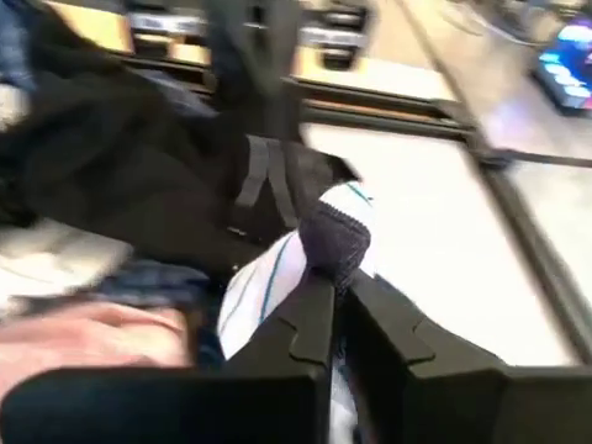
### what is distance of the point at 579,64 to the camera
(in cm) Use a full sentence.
Looking through the camera, the point at 579,64 is about 274.1 centimetres away.

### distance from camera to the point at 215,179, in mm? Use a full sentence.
Along the camera's viewing axis, the point at 215,179 is 310 millimetres out.

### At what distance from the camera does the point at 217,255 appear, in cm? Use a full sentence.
Along the camera's viewing axis, the point at 217,255 is 29.5 centimetres out.

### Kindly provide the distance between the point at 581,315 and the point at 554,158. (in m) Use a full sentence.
The distance from the point at 581,315 to the point at 554,158 is 2.359 metres.

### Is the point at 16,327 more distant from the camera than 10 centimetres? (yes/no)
Yes

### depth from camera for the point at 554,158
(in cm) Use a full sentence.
Along the camera's viewing axis, the point at 554,158 is 241.1 centimetres out.

